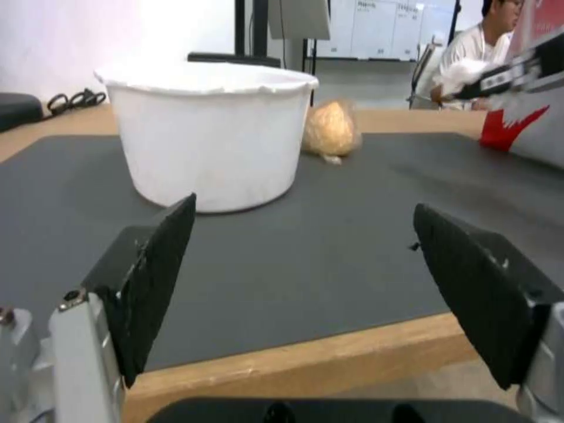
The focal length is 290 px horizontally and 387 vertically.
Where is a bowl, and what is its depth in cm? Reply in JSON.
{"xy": [209, 134], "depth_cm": 23.0}
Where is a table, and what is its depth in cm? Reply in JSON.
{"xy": [305, 363], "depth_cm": 15.5}
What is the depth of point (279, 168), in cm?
28.2
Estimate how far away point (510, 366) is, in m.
0.076
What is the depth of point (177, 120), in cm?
22.3
